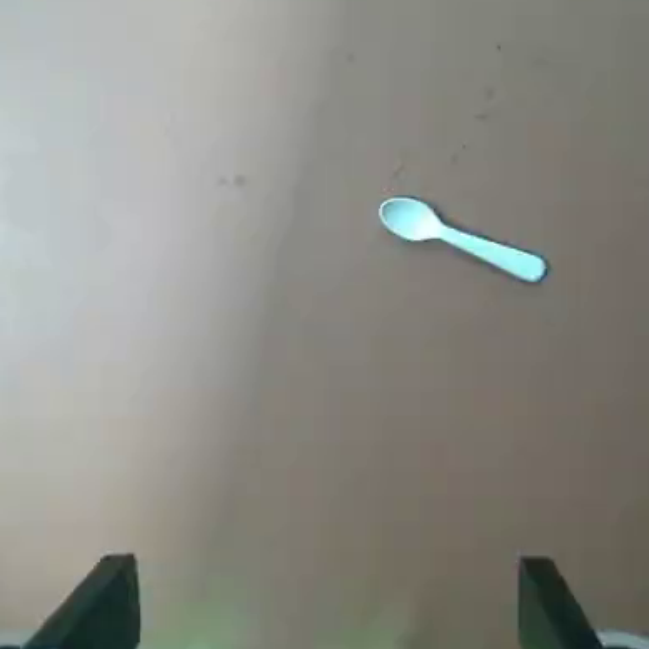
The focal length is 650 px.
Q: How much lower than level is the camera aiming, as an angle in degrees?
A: 74
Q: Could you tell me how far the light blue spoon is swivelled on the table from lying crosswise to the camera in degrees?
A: 23
